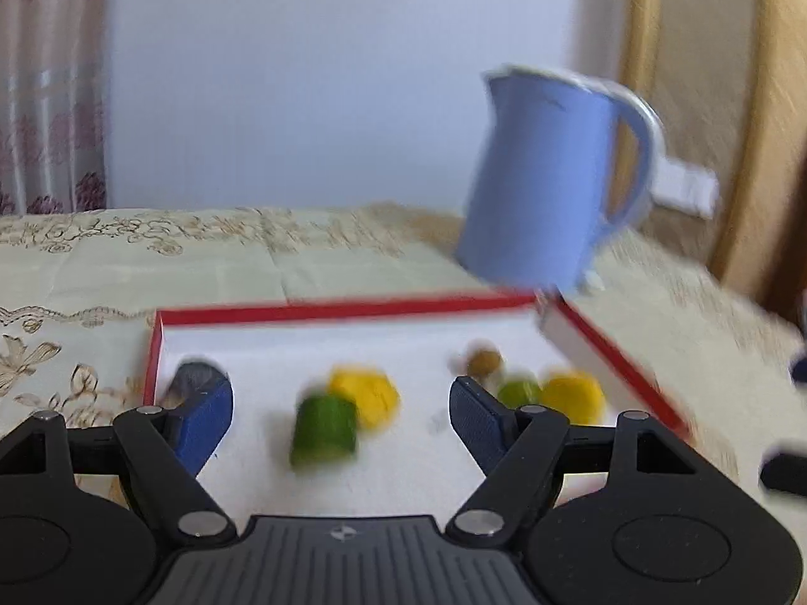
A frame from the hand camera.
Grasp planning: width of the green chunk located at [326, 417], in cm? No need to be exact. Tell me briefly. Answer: Maybe 3cm.
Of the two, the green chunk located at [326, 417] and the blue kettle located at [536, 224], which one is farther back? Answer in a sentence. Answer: The blue kettle sits farther back.
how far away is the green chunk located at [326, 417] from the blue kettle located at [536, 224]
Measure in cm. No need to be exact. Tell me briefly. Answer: Somewhere around 33cm.
